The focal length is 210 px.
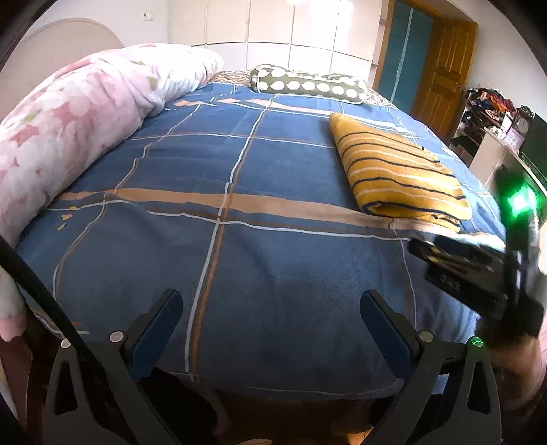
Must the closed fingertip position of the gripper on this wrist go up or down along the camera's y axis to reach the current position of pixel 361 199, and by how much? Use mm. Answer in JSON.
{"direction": "up", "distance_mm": 71}

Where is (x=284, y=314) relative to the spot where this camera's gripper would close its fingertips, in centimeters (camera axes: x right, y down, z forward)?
(1.0, 3.3, 2.9)

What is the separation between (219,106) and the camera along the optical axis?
1.574 feet

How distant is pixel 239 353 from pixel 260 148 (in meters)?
0.308

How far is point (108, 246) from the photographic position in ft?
0.576

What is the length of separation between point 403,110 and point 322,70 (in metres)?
1.751

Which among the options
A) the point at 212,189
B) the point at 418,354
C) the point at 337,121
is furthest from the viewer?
the point at 337,121

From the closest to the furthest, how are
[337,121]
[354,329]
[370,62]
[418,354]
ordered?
1. [418,354]
2. [354,329]
3. [337,121]
4. [370,62]

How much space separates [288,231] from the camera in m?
0.218

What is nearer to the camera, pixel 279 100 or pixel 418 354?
pixel 418 354

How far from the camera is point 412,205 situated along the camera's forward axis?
0.218 metres

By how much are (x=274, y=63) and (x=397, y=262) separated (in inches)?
85.72

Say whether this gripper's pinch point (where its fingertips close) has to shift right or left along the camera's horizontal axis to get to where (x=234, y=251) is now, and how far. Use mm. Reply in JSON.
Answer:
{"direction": "left", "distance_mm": 35}

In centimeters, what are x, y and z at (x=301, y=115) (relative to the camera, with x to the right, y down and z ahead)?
(7.3, -28.7, 47.0)

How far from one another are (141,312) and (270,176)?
22.7 centimetres

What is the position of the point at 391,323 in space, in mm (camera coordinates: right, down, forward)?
(52, 41, 75)

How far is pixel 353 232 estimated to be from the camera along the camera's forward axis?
8.77 inches

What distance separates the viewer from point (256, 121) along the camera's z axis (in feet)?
1.395

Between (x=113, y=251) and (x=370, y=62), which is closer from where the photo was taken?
(x=113, y=251)

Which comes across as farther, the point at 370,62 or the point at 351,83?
the point at 370,62

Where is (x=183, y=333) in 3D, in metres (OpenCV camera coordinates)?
(-0.070, 0.081, 0.141)

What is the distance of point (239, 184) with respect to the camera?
26.5 centimetres

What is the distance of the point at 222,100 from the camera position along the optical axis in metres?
0.505

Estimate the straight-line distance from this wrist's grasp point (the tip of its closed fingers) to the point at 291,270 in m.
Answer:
0.059

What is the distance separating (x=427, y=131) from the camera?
568 millimetres

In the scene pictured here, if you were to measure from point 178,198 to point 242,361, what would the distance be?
19.8cm

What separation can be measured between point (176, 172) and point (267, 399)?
297 millimetres
